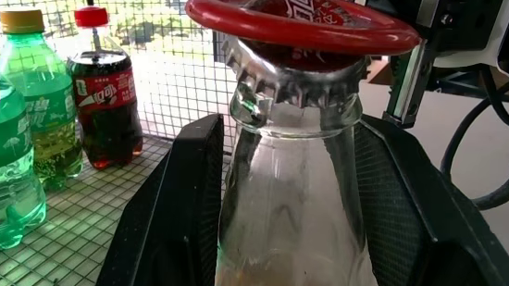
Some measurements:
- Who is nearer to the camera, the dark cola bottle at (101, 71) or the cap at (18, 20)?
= cap
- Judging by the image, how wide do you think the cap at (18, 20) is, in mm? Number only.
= 19
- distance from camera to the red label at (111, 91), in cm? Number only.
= 33.4
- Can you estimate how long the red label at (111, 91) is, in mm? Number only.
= 54
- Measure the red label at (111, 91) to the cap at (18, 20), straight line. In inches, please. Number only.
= 3.6
